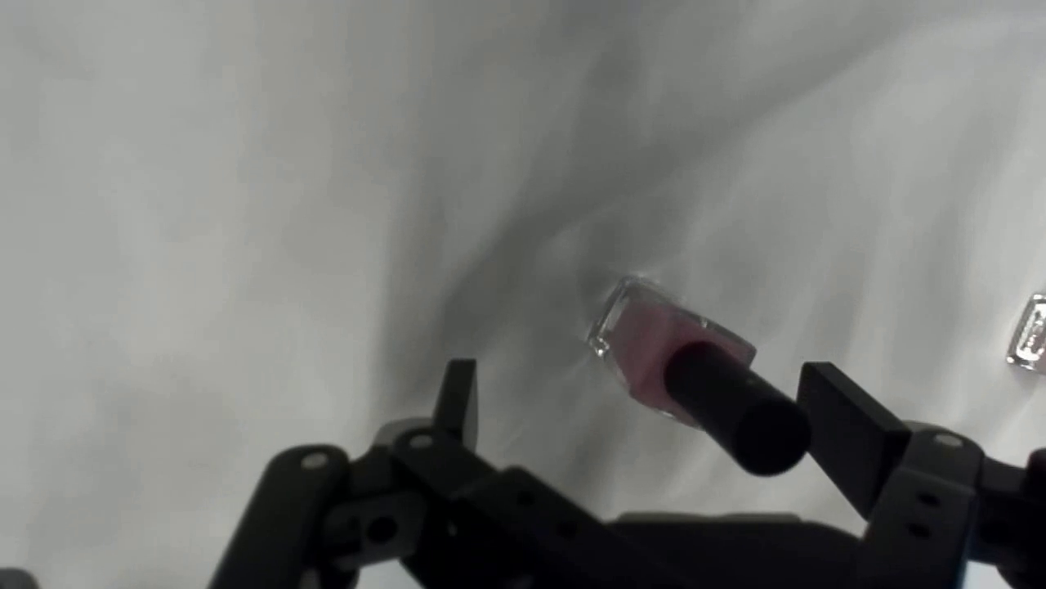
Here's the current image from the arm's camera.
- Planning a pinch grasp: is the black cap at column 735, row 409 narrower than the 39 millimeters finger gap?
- Yes
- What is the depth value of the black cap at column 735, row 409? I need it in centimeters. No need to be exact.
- 12 centimeters
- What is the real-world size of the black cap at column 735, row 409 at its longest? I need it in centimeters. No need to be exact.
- 4 centimeters
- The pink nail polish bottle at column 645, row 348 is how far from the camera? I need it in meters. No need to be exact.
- 0.16 meters
